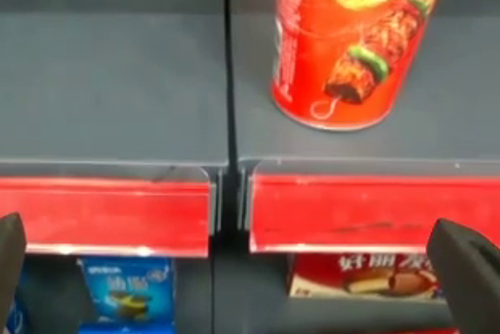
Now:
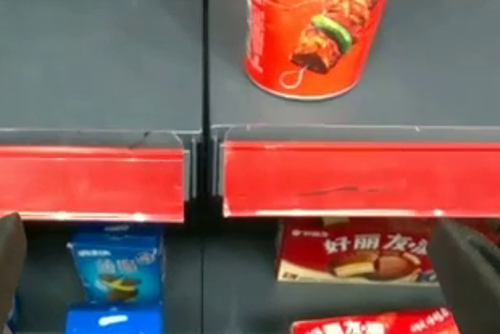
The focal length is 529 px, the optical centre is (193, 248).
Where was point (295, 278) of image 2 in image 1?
[308, 294]
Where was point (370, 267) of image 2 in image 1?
[384, 283]
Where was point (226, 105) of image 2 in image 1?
[253, 135]
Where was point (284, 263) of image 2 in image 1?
[297, 279]
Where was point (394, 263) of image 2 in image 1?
[409, 280]
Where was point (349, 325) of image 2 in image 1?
out of view
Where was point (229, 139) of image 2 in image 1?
[259, 173]
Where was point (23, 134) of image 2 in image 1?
[40, 166]
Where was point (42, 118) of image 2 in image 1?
[60, 148]
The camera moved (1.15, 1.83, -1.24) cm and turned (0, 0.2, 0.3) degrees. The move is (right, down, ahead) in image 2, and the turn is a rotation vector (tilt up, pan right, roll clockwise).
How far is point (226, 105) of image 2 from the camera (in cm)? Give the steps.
Same point in image 1: (253, 135)
Lens distortion: small
Without the rotation = (253, 135) rotated by (0, -0.2, -0.3) degrees = (251, 135)
Parallax in y = 135 − 105 = 30 px
Pixels from centre = 135 − 248 = -113 px
Depth = (focal length × move down − pixels from centre × move ahead) ÷ parallax = (529 × 1.83 − (-113) × (-1.24)) ÷ 30 = (968.07 − 140.12) ÷ 30 = 827.95 ÷ 30 = 27.6 cm
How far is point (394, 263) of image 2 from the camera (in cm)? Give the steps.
Same point in image 1: (409, 280)
Lens distortion: small
Without the rotation = (409, 280) rotated by (0, -0.2, -0.3) degrees = (407, 279)
Parallax in y = 279 − 263 = 16 px
Pixels from centre = 279 − 248 = 31 px
Depth = (focal length × move down − pixels from centre × move ahead) ÷ parallax = (529 × 1.83 − 31 × (-1.24)) ÷ 16 = (968.07 − (-38.44)) ÷ 16 = 1006.51 ÷ 16 = 62.9 cm
